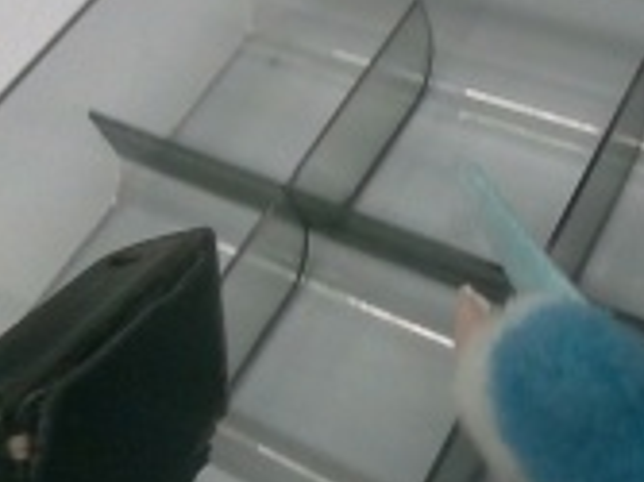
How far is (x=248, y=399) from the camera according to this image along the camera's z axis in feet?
0.625

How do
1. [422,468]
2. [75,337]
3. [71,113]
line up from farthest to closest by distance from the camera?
[71,113] > [422,468] > [75,337]

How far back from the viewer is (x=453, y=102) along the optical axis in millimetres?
213

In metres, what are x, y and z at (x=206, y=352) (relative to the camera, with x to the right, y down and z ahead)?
(-0.011, 0.011, 0.090)

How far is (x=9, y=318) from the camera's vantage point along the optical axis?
21.9 centimetres

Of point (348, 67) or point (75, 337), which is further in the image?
point (348, 67)

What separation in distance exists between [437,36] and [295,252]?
70mm

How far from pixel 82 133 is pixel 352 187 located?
0.215ft

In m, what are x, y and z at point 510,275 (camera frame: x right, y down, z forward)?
(0.039, 0.007, 0.168)

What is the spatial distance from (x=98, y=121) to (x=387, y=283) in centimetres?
8.0

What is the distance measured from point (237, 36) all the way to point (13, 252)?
3.26 inches

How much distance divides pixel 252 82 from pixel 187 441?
0.165m

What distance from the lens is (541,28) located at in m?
0.196

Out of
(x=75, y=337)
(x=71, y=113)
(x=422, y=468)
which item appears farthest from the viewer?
(x=71, y=113)

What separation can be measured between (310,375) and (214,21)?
0.104 m

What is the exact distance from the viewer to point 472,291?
17.3cm

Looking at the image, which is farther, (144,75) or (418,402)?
(144,75)

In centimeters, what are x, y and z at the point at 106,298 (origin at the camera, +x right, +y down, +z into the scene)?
(-1.8, 0.5, 8.0)

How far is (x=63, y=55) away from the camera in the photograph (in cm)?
20.4

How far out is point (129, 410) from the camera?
77 mm

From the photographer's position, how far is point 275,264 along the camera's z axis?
189 mm

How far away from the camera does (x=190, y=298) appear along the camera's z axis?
87 mm

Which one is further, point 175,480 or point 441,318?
point 441,318
